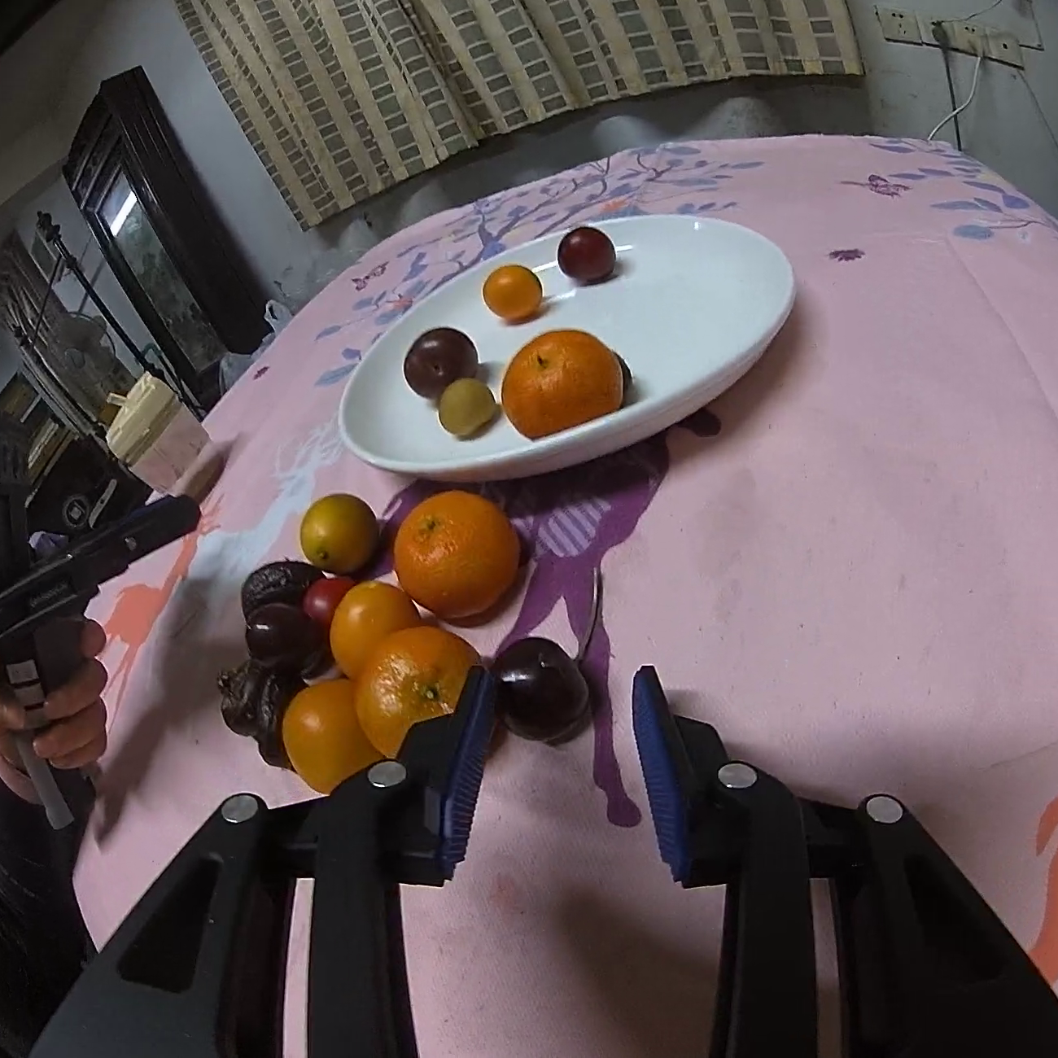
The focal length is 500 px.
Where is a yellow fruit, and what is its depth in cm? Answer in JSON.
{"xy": [339, 534], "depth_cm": 20.3}
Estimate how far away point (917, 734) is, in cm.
10.1
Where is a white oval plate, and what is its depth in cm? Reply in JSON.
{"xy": [700, 277], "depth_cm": 25.7}
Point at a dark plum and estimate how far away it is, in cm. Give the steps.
Pixel: (541, 701)
Endpoints: (532, 636), (552, 743)
Size in pixels = sqrt((552 - 532)^2 + (743 - 636)^2) = 109 px
True size ≈ 3.1 cm
Distance = focal length * true size / size in pixels = 500 * 3.1 / 109 = 14.2 cm
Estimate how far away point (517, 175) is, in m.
0.932
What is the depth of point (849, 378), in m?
0.181
